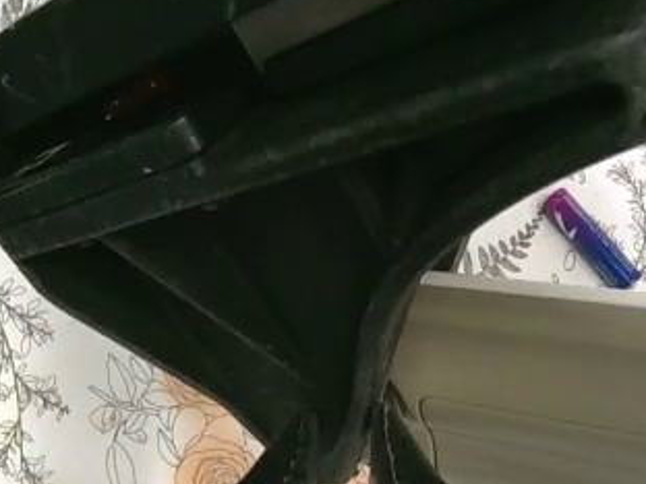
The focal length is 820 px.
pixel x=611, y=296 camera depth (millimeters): 128
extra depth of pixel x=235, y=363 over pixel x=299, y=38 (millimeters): 54
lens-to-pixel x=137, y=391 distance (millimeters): 266
